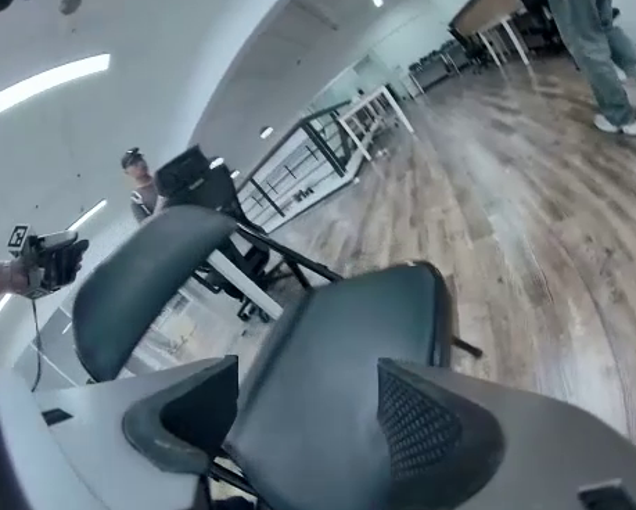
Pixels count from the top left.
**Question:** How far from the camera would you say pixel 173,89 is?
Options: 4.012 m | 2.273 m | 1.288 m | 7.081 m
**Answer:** 2.273 m

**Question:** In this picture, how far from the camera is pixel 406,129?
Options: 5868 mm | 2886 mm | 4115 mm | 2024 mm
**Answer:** 2886 mm

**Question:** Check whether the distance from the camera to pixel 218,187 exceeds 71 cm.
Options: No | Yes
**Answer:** Yes

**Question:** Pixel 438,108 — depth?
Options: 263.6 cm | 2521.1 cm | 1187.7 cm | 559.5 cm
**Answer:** 263.6 cm

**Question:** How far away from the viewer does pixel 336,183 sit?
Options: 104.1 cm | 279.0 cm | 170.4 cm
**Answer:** 279.0 cm

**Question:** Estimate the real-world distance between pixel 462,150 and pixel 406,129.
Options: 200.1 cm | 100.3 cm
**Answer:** 200.1 cm

